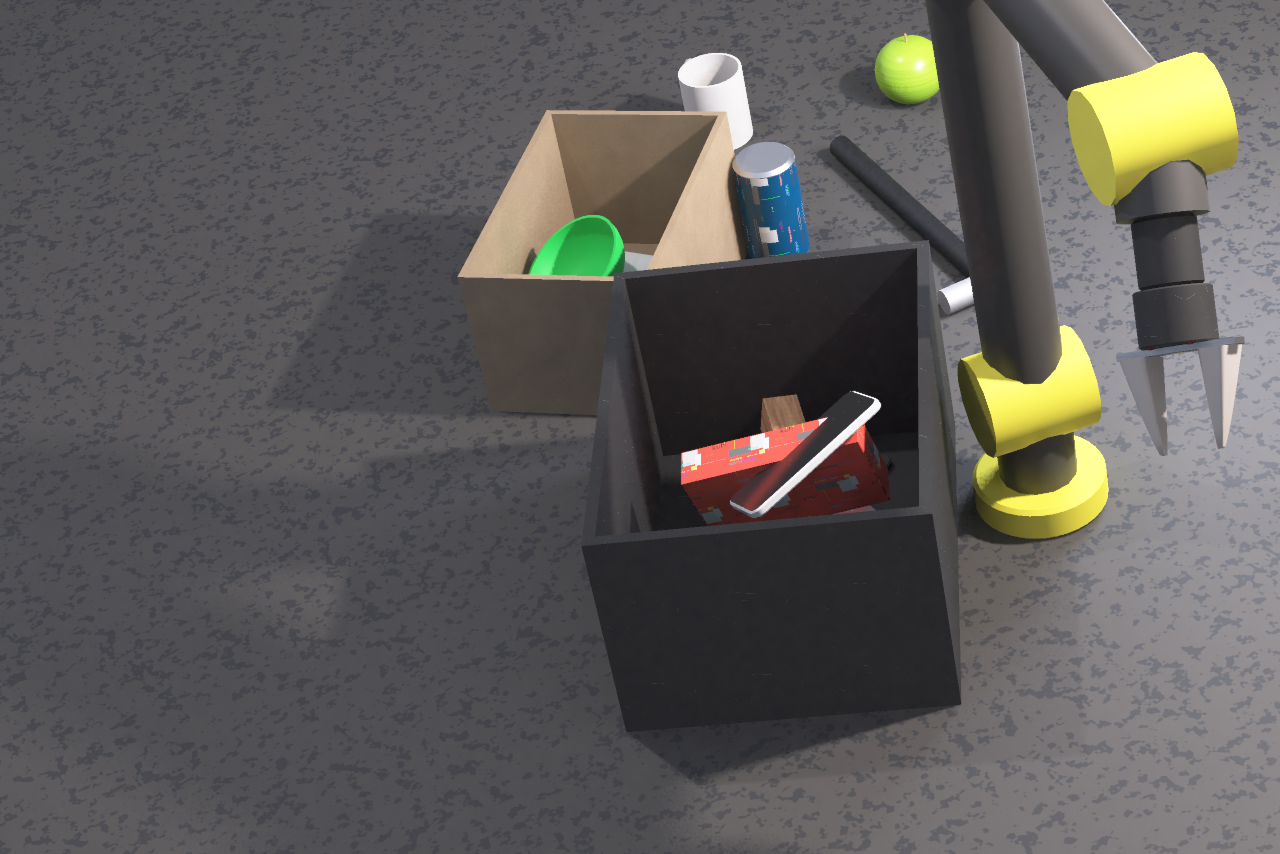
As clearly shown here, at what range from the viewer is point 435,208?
3.562m

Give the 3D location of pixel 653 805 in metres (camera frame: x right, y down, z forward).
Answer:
(0.012, 0.329, 2.748)

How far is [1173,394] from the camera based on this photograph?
3.070m

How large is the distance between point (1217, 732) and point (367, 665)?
79.3 centimetres

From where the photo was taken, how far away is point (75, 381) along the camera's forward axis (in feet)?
11.204

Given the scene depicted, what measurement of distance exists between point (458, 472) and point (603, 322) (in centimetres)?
21.3

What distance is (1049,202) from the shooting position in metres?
3.362

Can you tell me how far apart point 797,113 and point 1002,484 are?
2.529 feet

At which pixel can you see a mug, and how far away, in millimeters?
[718,91], 3501 millimeters

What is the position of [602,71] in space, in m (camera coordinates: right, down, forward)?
(-0.044, -0.420, 3.733)

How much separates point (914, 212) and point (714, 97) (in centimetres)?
29.5

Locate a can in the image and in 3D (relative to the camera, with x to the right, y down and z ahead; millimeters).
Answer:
(770, 200), at (136, -236, 3296)

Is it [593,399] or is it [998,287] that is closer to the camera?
[998,287]

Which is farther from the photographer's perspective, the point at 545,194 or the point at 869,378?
the point at 545,194

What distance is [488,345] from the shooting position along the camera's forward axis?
3186 mm

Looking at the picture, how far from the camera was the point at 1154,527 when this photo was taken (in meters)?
2.922

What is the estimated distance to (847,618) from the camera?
8.946ft

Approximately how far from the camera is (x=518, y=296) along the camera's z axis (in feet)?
10.280

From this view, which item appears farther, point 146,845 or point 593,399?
point 593,399
